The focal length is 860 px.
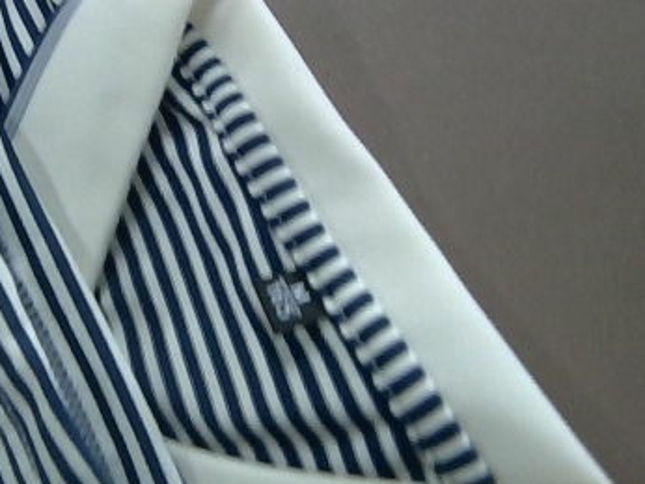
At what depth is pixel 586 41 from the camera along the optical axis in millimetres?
227

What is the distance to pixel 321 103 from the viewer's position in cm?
21.7

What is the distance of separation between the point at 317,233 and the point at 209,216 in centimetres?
2.7

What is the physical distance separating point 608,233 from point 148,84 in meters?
0.119

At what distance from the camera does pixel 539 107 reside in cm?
22.4

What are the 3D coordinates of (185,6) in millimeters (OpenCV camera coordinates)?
(-35, -61, 215)

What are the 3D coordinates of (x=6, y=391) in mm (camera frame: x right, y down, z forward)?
(-74, 36, 200)

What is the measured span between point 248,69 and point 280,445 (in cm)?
9.2

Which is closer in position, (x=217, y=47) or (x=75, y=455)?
(x=75, y=455)

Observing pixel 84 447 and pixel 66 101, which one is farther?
pixel 66 101

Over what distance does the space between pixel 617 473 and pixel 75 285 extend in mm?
130

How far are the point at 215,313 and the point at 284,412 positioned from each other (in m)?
0.028

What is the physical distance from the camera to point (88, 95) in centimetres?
21.8

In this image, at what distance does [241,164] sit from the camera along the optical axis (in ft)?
0.702

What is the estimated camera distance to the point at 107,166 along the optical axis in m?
0.215

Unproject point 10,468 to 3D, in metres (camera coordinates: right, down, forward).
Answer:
(-0.072, 0.053, 0.199)

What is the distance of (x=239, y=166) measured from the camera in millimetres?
214

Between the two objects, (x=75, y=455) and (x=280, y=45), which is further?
(x=280, y=45)

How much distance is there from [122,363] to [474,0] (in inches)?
5.16

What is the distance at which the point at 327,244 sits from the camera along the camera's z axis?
0.689 feet

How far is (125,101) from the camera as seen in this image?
8.51 inches
